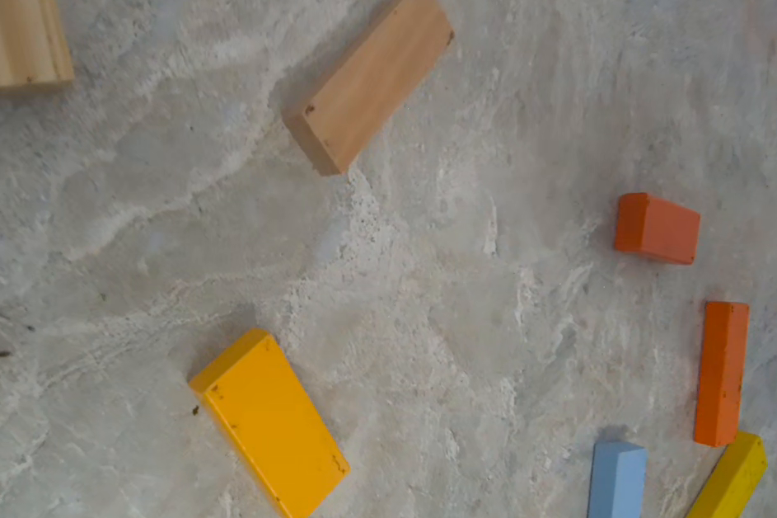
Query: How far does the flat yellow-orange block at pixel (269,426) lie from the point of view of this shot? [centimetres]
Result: 18.1
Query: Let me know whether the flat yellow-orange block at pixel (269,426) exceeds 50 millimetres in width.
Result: No.
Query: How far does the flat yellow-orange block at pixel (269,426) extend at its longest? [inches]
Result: 2.4
